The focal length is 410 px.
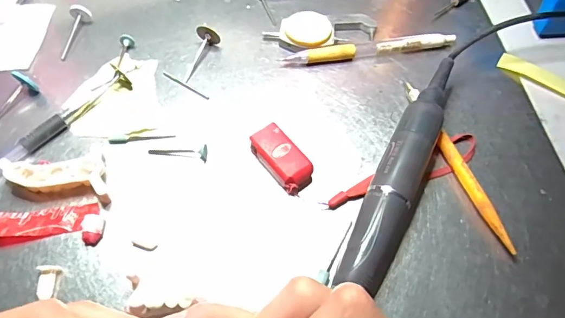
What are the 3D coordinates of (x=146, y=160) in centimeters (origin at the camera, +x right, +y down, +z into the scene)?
(-9.1, 0.1, 27.7)

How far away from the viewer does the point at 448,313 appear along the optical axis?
234 mm

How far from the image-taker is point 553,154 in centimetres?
29.5

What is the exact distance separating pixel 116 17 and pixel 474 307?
1.146 feet

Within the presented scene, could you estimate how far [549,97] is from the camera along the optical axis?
321 mm

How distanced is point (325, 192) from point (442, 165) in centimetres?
8.3

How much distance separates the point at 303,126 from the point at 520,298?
0.17m

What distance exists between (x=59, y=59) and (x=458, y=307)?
332 mm

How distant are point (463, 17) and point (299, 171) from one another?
225 mm

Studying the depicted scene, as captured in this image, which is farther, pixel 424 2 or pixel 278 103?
pixel 424 2

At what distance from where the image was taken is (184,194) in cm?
27.0

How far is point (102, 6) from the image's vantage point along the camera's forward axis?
0.37m

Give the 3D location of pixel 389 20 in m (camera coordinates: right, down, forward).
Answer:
(0.092, -0.119, 0.357)

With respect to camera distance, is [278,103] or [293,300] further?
[278,103]

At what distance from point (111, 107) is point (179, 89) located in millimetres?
50

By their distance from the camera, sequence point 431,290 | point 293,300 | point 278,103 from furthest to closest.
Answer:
point 278,103
point 431,290
point 293,300

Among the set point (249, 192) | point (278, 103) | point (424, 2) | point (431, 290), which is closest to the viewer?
point (431, 290)

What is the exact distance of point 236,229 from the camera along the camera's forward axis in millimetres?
261

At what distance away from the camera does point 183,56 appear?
0.33 metres

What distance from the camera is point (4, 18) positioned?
34.7cm

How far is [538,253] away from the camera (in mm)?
253

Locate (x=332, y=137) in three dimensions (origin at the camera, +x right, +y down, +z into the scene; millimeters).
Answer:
(35, -16, 295)

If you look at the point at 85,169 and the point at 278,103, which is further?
the point at 278,103
